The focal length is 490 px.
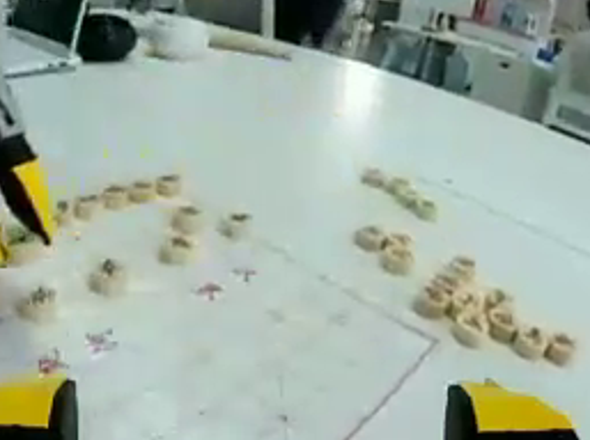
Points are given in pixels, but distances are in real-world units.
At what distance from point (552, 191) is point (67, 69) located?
832 mm

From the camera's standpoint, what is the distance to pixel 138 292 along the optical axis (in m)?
0.316

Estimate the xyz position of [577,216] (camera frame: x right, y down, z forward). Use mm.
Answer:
(372, 6, 561)

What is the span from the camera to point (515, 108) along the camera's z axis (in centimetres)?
294.5

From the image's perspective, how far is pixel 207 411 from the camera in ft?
0.795

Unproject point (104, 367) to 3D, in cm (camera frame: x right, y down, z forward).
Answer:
(-10.6, 8.7, 25.1)

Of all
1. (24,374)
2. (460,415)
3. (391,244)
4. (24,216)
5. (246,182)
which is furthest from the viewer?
(246,182)

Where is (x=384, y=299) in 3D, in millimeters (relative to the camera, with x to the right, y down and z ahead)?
(67, 60, 358)

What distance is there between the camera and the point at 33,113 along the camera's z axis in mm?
569

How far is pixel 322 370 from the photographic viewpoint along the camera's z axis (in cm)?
28.6

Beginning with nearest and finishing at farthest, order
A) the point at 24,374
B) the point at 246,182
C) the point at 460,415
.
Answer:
the point at 460,415 → the point at 24,374 → the point at 246,182

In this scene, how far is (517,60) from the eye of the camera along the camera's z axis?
112.69 inches

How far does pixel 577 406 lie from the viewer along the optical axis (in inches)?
10.75

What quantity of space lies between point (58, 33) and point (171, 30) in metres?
0.253

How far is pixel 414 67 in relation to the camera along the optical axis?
391.5 centimetres

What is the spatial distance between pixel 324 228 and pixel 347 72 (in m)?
0.771

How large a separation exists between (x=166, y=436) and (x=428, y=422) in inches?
5.70

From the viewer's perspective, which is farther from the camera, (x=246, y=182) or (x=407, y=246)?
(x=246, y=182)

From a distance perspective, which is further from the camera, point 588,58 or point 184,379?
point 588,58

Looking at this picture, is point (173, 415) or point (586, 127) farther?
point (586, 127)

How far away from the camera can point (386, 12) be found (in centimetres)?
473.3

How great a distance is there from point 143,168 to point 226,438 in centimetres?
32.7

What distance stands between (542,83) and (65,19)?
2.936 m
